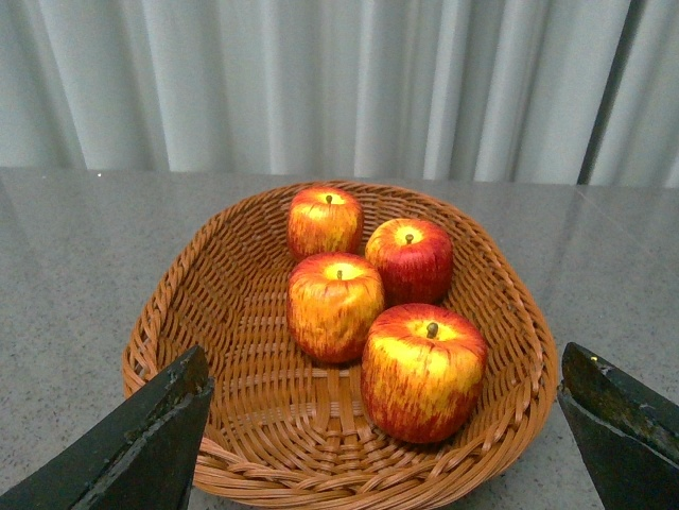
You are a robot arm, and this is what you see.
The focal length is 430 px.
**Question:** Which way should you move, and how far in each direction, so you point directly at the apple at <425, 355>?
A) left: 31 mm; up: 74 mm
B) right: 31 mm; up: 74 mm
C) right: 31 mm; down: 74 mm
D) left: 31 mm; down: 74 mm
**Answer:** C) right: 31 mm; down: 74 mm

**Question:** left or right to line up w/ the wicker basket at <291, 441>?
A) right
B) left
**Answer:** B) left

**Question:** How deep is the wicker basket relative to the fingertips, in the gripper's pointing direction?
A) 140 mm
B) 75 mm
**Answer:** B) 75 mm

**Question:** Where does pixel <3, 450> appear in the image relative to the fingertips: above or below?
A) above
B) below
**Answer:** B) below

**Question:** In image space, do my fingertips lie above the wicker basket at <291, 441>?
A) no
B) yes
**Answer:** B) yes

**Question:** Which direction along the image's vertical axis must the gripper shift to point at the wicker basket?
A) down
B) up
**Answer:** A) down

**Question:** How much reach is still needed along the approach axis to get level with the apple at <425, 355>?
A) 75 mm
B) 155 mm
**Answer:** A) 75 mm

